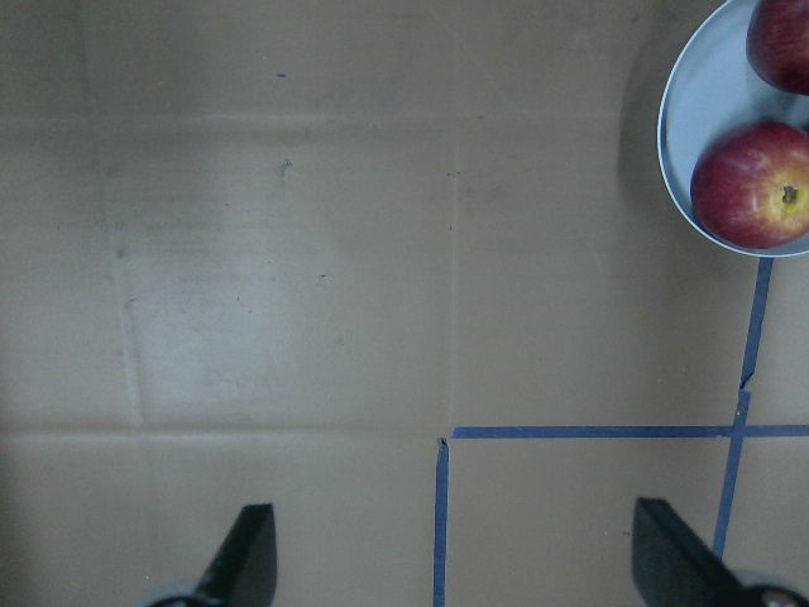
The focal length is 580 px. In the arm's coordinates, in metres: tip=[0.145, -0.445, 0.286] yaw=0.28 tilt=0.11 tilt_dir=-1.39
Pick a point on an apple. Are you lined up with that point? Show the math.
Apple: at (751, 173)
Where the gripper would land: (428, 305)
Offset right in the image ≈ 0.193 m
Offset up in the image ≈ 0.091 m
Image right, in the arm's axes = (cos(yaw), sin(yaw)) = (cos(0.28), sin(0.28)) = (0.961, 0.276)
Image up, in the arm's axes = (-sin(yaw), cos(yaw)) = (-0.276, 0.961)
Move = offset right × image right + offset up × image up = 0.193 × (0.961, 0.276) + 0.091 × (-0.276, 0.961) = (0.160, 0.141) m
Goal = tip + move = (0.145, -0.445) + (0.160, 0.141) = (0.305, -0.304) m
Distance to move = √(0.160² + 0.141²) = 0.213 m
Lined up (within 0.02 m)? 0.213 ≥ 0.02, so no
